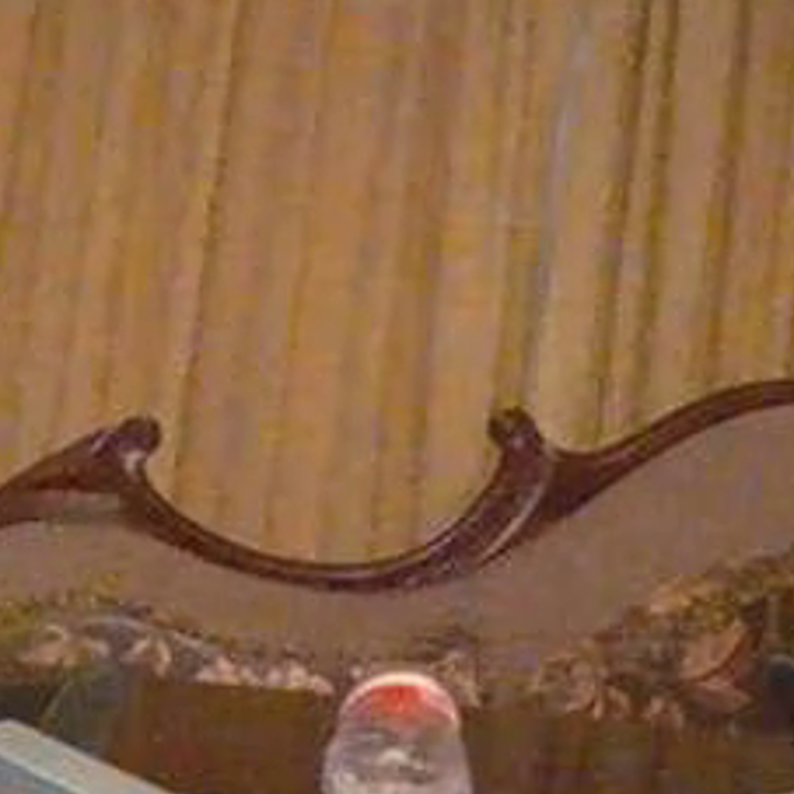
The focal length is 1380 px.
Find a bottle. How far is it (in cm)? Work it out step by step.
Location: (397, 736)
Edges: (334, 738), (459, 738)
Apparent span = 459 - 334 = 125 px
True span: about 5.8 cm
Distance from the camera = focal length * true span / apparent span = 1380 * 5.8 / 125 = 64.0 cm
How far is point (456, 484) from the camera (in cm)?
259.3
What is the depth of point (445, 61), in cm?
259.2
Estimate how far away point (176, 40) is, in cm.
252.2
